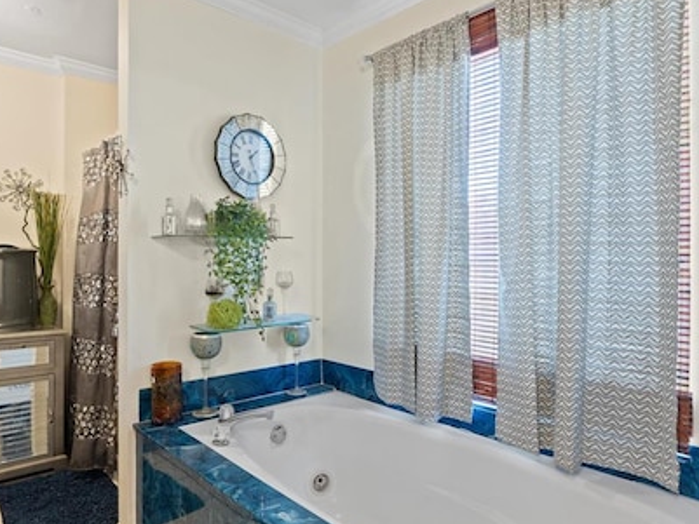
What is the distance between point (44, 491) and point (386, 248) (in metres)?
2.28

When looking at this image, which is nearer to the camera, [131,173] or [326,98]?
[131,173]

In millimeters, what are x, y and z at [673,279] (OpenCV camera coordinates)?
(980, 54, 1529)

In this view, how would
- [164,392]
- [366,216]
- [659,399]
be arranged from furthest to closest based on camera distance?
[366,216], [164,392], [659,399]

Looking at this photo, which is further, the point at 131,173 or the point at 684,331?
the point at 131,173

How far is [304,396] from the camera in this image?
2.59 m

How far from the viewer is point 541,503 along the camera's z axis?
1.76 m

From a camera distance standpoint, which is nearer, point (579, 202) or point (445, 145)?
point (579, 202)

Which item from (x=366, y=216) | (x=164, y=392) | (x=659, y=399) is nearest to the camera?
(x=659, y=399)

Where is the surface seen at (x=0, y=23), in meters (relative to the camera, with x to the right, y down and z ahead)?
(-1.91, -1.30, 2.67)

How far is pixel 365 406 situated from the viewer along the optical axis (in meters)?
2.50

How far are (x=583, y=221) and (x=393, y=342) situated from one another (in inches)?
40.3

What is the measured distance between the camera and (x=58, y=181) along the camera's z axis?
322cm

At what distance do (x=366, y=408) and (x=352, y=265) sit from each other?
0.74m

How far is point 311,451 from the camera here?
2.37 metres

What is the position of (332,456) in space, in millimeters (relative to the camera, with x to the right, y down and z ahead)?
(-87, 945, 2383)

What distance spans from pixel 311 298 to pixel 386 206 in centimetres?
76

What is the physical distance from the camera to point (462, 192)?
2.09 meters

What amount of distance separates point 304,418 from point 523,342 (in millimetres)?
1125

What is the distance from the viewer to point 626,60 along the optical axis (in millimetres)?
1623

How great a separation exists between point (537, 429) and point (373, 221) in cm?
123

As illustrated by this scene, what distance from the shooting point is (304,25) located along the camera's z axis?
275cm

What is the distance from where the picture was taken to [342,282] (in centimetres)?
273
